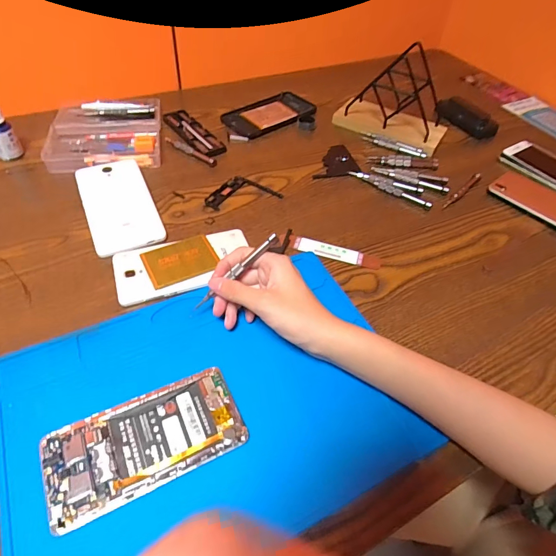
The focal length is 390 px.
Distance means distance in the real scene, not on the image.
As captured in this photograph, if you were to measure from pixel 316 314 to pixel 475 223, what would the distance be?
11.87 inches

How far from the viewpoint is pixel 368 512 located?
28.4 centimetres

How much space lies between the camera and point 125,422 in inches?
12.04

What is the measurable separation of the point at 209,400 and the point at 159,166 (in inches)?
13.84

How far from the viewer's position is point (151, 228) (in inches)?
17.52

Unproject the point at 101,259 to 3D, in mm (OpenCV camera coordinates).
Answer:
(-189, -19, 420)

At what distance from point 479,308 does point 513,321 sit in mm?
34

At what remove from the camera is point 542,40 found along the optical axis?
42.67 inches

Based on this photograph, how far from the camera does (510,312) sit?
1.358 feet

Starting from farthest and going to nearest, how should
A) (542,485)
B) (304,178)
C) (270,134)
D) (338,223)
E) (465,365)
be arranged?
(270,134), (304,178), (338,223), (465,365), (542,485)

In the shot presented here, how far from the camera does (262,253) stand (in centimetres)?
35.5

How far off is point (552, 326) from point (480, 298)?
2.84 inches

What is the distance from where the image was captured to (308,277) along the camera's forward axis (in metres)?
0.417

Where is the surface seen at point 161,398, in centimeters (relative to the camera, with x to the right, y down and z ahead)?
(-9.5, 9.8, 32.0)

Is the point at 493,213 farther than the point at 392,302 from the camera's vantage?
Yes

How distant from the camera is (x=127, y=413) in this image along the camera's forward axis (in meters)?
0.310

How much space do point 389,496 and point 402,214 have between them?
0.335 m

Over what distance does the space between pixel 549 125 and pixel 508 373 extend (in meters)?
0.566

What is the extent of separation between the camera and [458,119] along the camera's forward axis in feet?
2.190

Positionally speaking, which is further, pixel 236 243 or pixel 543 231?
pixel 543 231

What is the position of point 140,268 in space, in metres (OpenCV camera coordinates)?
(-0.143, -0.010, 0.407)

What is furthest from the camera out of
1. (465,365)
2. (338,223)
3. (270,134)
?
(270,134)
